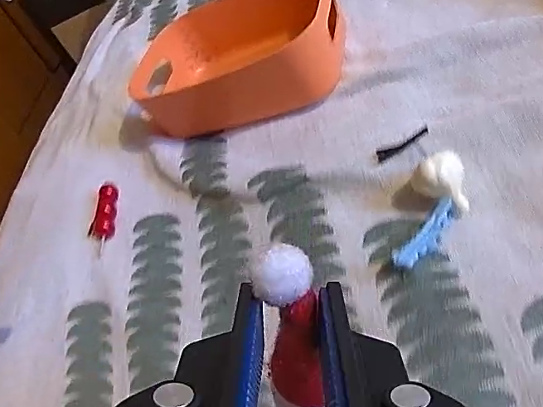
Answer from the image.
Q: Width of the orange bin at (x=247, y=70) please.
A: 19.9 centimetres wide.
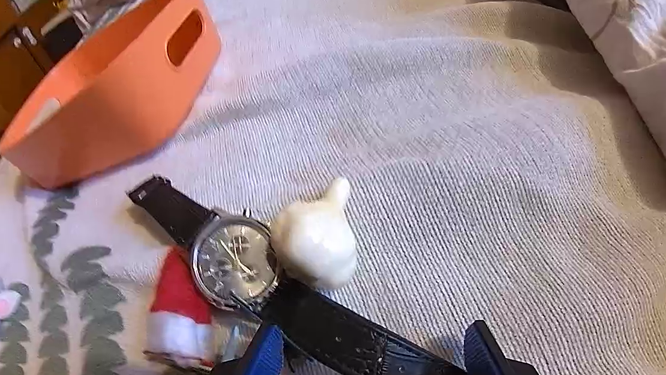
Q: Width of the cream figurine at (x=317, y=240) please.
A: 2.8 centimetres wide.
